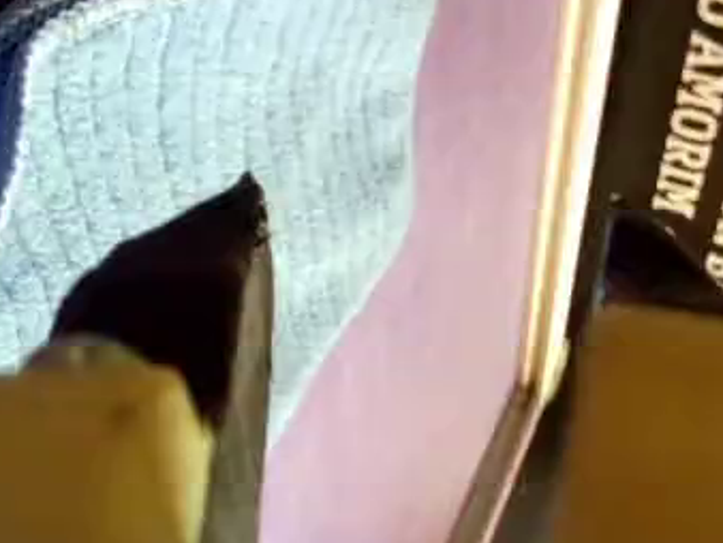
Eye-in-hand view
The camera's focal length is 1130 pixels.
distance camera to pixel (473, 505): 76.4 centimetres
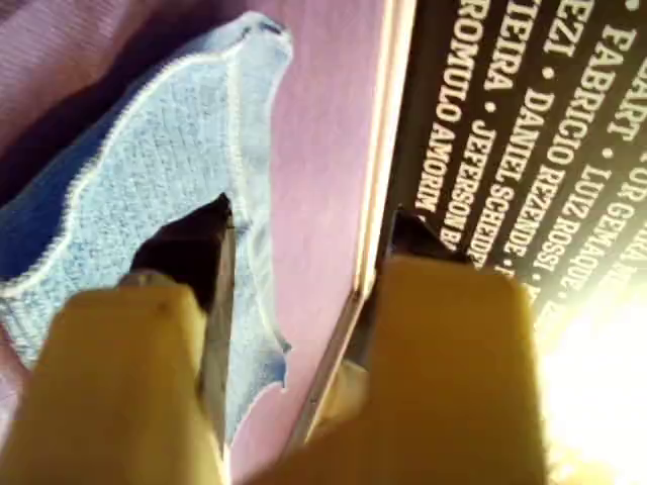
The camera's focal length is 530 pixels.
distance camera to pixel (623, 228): 61.9 centimetres
